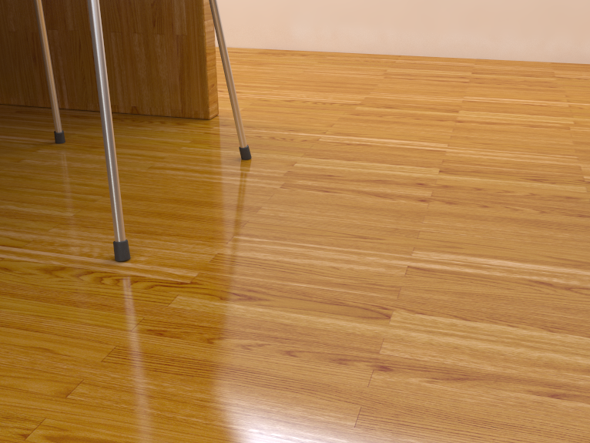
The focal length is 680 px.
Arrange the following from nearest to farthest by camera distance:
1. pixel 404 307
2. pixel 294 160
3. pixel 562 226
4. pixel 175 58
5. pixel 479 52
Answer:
pixel 404 307 → pixel 562 226 → pixel 294 160 → pixel 175 58 → pixel 479 52

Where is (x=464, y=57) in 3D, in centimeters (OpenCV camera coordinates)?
(53, -52, 213)

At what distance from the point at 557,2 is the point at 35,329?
72.5 inches

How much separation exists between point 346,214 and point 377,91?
82 centimetres

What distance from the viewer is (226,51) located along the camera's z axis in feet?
3.51

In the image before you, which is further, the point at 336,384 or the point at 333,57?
the point at 333,57

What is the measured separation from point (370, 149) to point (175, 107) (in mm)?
450

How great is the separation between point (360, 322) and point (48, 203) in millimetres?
530

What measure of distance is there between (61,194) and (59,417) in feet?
1.74

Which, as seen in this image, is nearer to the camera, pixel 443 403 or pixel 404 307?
pixel 443 403

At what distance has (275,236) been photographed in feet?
2.83

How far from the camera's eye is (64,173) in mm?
1098

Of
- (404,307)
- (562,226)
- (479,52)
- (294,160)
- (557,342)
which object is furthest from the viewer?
(479,52)

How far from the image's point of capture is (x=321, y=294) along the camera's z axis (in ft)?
2.37

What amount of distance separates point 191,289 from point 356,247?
8.4 inches

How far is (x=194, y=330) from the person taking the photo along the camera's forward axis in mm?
659

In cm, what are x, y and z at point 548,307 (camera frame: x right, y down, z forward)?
(26, 9, 69)

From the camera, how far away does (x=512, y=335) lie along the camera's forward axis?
2.11 ft

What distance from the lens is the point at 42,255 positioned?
0.82 metres

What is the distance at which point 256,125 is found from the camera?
1.38 meters

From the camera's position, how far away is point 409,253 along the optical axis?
0.81 m

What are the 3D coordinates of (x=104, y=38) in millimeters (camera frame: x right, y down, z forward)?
(-390, -375, 1413)

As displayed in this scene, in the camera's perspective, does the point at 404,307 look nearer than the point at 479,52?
Yes
